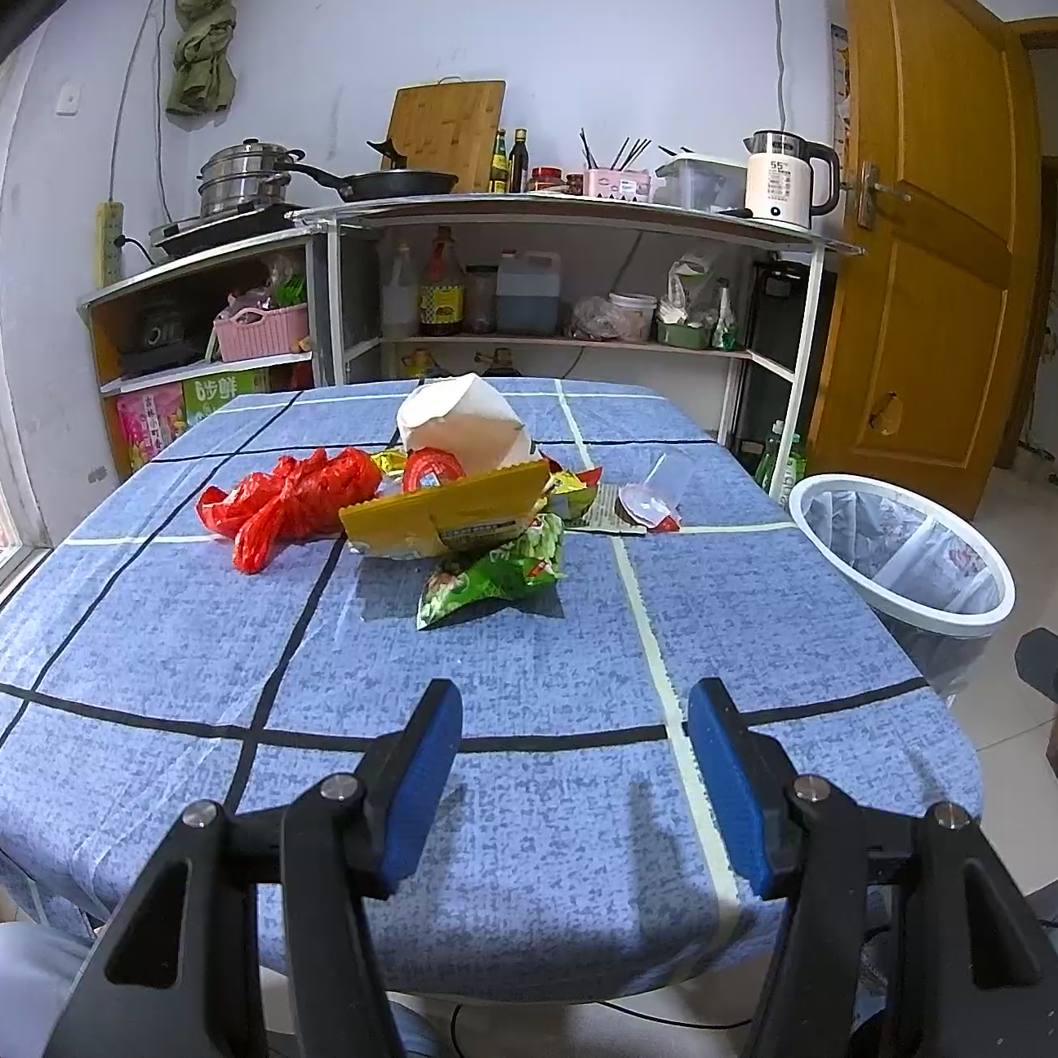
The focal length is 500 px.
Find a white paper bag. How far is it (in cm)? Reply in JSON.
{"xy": [466, 422], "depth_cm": 25.6}
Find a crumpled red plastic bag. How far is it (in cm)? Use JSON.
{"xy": [295, 504], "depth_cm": 25.6}
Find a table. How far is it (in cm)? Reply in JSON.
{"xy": [499, 651], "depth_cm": 21.9}
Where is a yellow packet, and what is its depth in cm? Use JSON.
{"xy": [450, 512], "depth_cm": 19.4}
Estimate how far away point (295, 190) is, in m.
0.884
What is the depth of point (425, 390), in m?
0.269
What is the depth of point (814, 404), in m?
1.146
